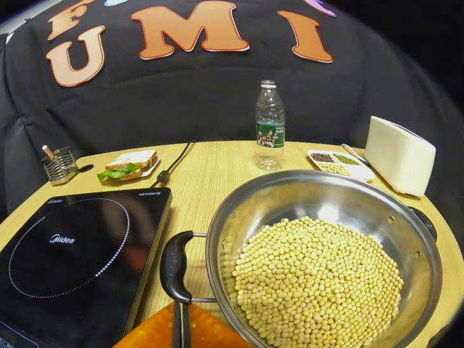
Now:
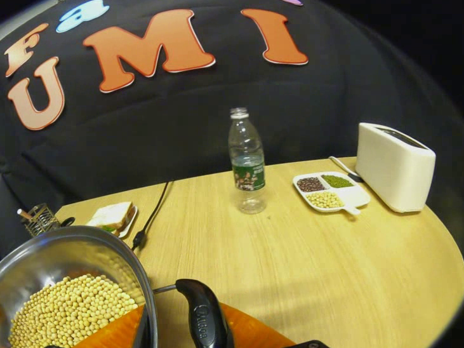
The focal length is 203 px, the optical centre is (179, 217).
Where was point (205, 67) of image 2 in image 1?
[239, 51]
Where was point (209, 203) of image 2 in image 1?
[229, 159]
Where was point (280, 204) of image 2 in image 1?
[294, 167]
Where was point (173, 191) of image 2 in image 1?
[195, 150]
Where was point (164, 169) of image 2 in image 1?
[185, 133]
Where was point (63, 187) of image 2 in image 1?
[82, 142]
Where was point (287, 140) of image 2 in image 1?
[304, 125]
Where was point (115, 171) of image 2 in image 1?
[139, 131]
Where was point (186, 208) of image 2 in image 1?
[208, 160]
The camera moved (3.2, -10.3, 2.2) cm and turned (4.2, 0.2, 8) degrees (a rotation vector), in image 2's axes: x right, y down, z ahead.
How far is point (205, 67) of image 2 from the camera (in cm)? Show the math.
In image 1: (239, 51)
Lens distortion: too large to triangulate
Depth by eye ≈ 42.3 cm
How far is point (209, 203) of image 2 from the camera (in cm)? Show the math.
In image 1: (229, 159)
Lens distortion: too large to triangulate
Depth by eye ≈ 46.8 cm
